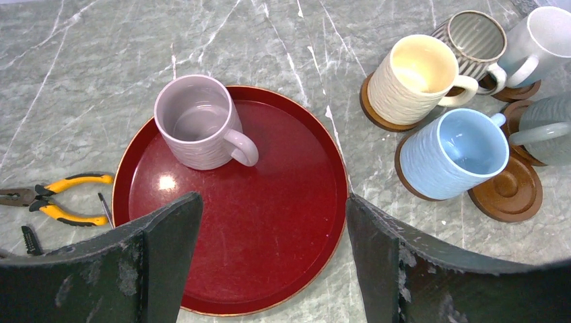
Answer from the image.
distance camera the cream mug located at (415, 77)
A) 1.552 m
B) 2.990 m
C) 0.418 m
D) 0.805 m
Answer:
C
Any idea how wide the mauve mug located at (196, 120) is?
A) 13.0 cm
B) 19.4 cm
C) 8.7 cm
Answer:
C
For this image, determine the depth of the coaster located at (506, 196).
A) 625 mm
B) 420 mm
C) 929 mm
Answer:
B
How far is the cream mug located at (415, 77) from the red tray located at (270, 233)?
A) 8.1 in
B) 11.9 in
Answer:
B
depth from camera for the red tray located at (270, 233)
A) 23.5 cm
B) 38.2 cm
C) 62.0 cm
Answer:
B
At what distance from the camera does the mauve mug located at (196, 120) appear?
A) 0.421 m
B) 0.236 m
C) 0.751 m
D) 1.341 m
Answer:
A
